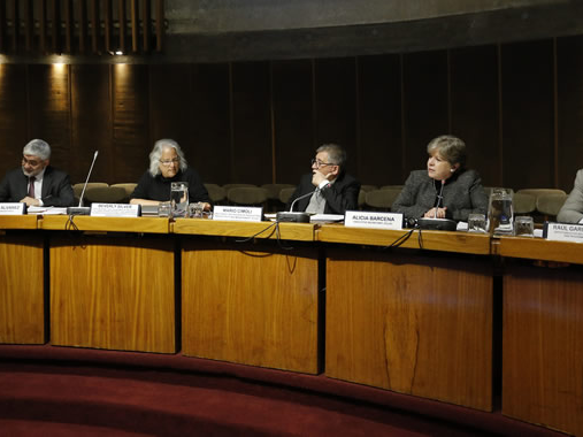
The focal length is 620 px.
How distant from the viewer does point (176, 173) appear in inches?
158

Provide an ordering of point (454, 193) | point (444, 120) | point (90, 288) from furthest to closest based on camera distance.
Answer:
1. point (444, 120)
2. point (454, 193)
3. point (90, 288)

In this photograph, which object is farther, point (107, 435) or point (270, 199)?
point (270, 199)

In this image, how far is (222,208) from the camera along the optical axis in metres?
2.63

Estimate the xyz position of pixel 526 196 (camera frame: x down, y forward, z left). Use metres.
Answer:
(-0.20, 5.66, -2.12)

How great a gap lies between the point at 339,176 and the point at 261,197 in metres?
3.12

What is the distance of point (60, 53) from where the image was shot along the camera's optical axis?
713cm

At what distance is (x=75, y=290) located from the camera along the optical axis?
2.73m

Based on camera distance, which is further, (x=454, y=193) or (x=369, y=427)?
(x=454, y=193)

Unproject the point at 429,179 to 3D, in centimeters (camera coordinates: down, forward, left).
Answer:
(-21, 341, -75)

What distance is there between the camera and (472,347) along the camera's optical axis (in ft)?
6.66

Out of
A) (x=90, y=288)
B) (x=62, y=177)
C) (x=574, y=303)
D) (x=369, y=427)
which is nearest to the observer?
(x=574, y=303)

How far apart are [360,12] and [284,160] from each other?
187 cm

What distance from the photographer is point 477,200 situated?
3.28 metres

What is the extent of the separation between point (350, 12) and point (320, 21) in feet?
1.16

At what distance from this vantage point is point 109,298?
8.85 ft

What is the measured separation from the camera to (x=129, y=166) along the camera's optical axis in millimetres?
7456

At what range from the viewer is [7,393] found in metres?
2.49

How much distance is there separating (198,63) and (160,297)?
5.22m

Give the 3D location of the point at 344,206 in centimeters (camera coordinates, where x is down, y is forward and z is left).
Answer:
(-7, 357, -30)

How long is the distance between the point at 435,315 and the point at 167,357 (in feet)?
3.87

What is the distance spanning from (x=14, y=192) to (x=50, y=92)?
12.1 feet
